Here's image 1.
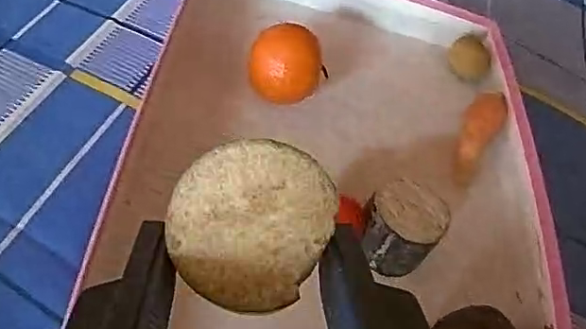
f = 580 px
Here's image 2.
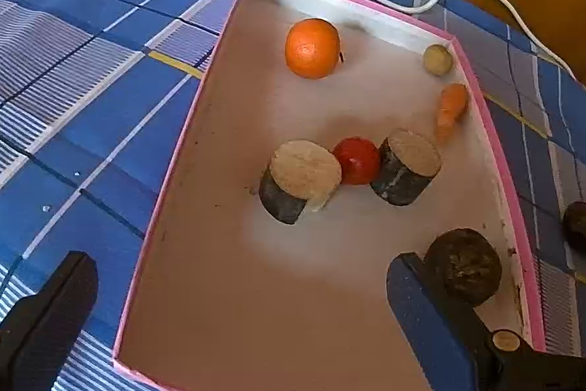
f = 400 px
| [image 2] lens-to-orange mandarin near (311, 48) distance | 9 in |
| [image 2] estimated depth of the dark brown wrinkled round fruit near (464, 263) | 6 in |
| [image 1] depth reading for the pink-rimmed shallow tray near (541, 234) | 9 in |
